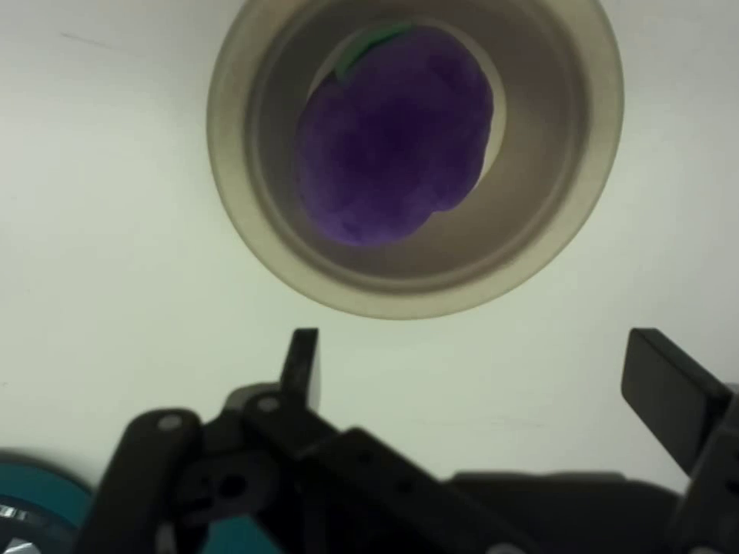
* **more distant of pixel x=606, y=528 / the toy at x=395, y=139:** the toy at x=395, y=139
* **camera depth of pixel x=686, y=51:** 23.9 centimeters
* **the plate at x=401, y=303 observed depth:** 25.1 centimeters
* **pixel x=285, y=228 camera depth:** 23.5 centimeters
